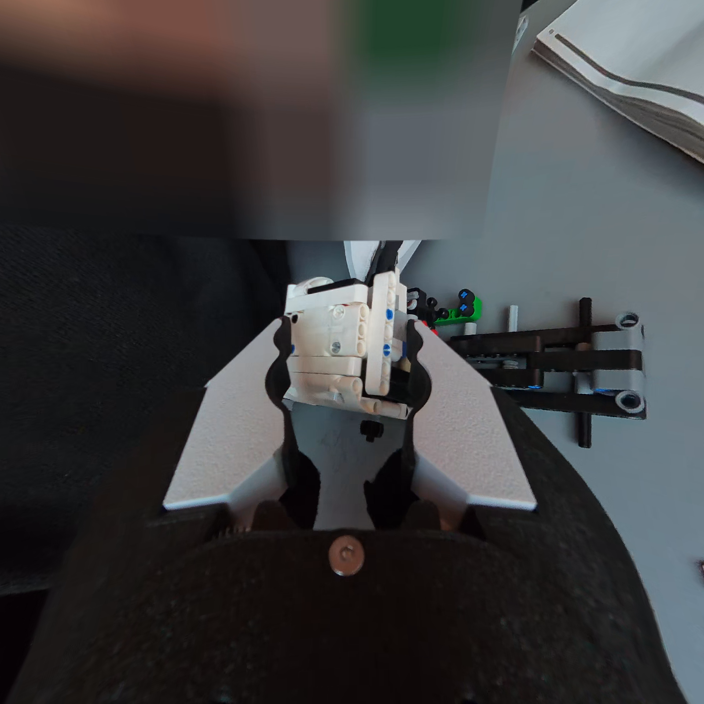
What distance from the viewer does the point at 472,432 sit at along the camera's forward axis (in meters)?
0.076

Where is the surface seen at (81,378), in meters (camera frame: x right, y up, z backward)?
(-0.184, -0.018, -0.201)

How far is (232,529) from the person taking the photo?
6.5 centimetres

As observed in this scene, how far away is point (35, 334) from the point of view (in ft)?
0.593

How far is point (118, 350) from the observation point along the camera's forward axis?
218 mm

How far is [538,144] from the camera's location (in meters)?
0.191

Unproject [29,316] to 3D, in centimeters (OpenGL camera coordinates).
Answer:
(-19.5, 2.1, -17.8)

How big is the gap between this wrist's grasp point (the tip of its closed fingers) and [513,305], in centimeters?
9.9

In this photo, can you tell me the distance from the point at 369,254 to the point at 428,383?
94mm

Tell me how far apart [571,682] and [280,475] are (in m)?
0.057

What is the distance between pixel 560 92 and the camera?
7.50 inches

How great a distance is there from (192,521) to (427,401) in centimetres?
6.3

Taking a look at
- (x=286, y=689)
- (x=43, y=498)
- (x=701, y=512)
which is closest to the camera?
(x=286, y=689)

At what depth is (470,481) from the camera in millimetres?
65

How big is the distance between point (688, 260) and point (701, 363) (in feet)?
0.150

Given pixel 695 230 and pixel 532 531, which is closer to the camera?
pixel 532 531

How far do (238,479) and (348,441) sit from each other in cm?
17.2

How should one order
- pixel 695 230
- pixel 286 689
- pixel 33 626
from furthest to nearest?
pixel 33 626, pixel 695 230, pixel 286 689

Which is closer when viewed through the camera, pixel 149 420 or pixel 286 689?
pixel 286 689

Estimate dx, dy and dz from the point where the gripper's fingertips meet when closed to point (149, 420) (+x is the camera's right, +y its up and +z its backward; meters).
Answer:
(-0.165, -0.072, -0.090)

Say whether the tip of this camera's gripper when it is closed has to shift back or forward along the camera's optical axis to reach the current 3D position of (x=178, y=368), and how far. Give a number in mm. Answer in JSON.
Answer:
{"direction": "forward", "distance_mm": 101}

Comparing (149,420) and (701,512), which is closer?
(701,512)

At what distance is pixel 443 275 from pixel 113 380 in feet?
0.833

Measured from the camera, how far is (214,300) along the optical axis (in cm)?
27.8

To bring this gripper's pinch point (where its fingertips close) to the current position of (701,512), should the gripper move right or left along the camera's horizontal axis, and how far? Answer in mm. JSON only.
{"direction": "right", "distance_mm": 127}

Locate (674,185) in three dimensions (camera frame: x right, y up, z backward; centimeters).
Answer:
(15.0, 7.8, -13.8)

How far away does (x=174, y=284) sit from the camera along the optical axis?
23.6 centimetres
